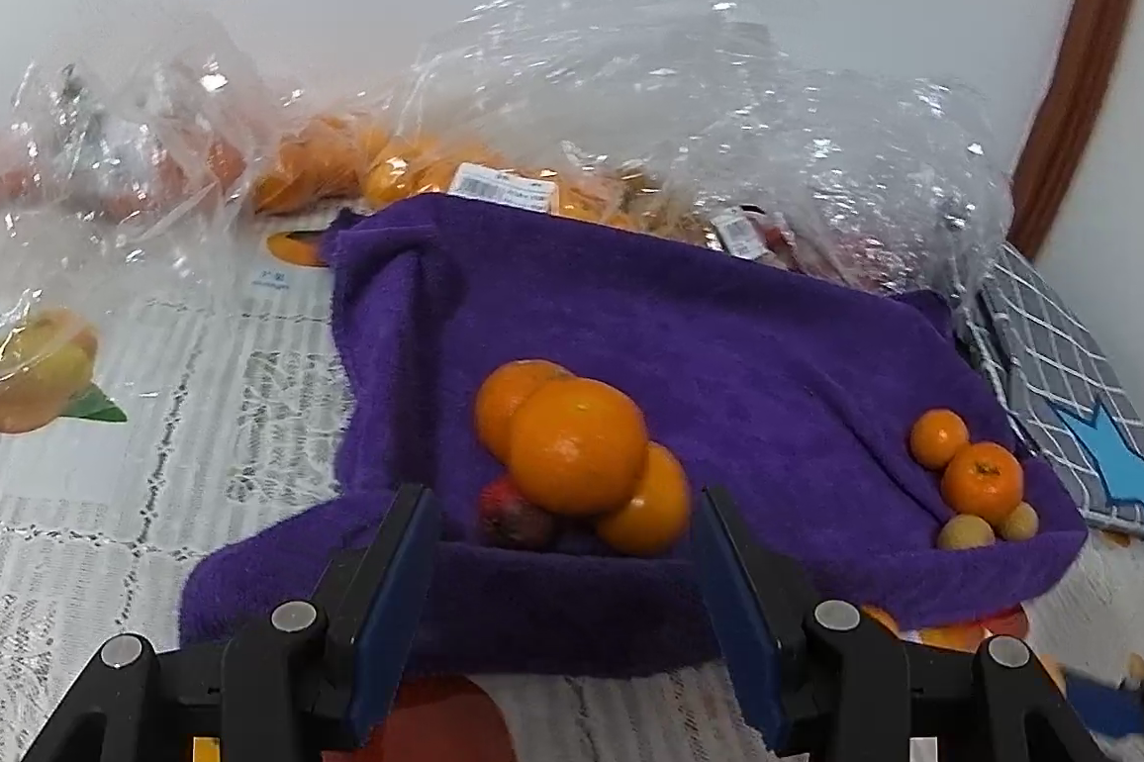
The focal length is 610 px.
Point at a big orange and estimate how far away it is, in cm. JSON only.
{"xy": [512, 377], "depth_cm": 19.8}
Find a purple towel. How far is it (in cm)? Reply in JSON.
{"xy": [786, 391], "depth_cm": 29.6}
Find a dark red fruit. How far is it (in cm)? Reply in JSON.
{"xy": [517, 524], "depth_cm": 16.7}
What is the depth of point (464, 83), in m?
0.351
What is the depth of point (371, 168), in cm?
33.4
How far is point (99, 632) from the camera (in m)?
0.111
